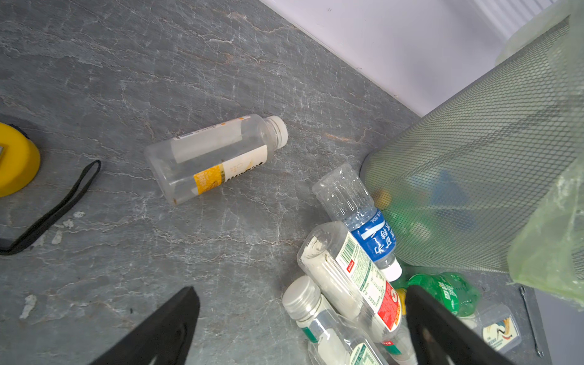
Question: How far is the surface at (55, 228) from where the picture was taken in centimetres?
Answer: 18.4 centimeters

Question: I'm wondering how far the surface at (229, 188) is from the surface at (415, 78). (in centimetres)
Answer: 49.4 centimeters

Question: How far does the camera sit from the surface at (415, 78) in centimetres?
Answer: 48.6 centimeters

